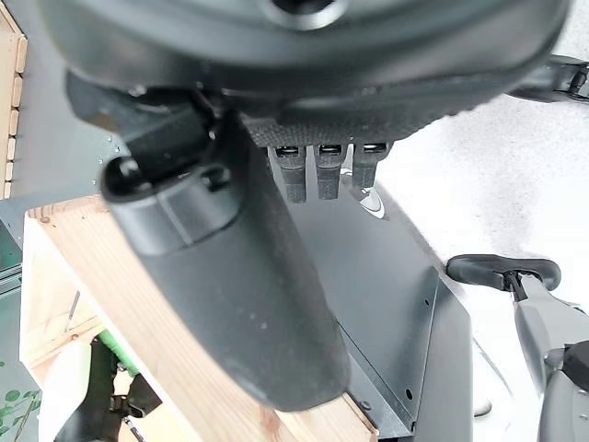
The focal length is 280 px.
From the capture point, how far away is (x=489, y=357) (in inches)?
25.61

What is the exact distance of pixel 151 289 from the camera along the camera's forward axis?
26.5 centimetres

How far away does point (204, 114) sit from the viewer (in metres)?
0.06

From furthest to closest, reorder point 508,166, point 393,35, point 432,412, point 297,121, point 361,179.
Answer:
point 508,166 → point 432,412 → point 361,179 → point 297,121 → point 393,35

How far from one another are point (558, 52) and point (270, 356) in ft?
2.25

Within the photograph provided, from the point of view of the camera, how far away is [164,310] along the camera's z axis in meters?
0.26

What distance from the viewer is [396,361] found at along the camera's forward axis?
0.33m

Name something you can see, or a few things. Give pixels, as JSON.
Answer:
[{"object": "crate", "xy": [63, 240]}, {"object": "platform", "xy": [397, 303]}]

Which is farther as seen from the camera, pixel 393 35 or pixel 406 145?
pixel 406 145

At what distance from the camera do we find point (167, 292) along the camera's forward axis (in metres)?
0.07

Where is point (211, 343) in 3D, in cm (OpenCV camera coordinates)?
(-2.2, 3.0, 7.4)

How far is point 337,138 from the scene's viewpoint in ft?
0.26

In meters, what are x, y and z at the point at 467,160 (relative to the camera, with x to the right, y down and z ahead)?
(0.351, -0.140, 0.562)

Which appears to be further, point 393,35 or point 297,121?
point 297,121

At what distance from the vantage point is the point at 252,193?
0.06 m

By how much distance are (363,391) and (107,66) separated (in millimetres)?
331

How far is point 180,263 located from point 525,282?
25.82 inches

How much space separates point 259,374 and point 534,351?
432mm
